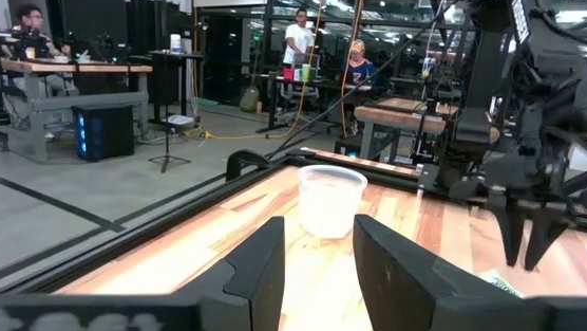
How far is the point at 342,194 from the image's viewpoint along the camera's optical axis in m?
0.481

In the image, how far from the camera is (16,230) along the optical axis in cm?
189.7

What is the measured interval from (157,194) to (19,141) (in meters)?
1.983

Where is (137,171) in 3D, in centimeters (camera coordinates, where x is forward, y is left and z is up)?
(292.1, 133.8, -5.5)

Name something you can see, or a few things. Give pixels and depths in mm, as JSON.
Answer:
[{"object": "table", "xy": [393, 118], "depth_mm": 1724}]

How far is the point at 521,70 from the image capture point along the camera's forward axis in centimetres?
45.0

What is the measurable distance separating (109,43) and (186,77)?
2.938 feet

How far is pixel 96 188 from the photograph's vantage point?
251.6 centimetres

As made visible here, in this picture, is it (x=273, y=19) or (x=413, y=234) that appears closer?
(x=413, y=234)

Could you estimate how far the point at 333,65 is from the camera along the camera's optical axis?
4355 mm

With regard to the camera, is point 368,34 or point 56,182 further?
point 368,34

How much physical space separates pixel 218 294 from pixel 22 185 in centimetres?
310.3

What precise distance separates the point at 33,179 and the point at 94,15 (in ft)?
5.088

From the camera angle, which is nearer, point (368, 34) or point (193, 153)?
point (193, 153)

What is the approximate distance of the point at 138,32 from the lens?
137.28 inches

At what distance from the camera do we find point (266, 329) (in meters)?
0.067

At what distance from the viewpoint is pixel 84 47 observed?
290.4 centimetres

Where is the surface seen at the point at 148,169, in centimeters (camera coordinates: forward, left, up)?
(299.7, 127.9, -3.8)
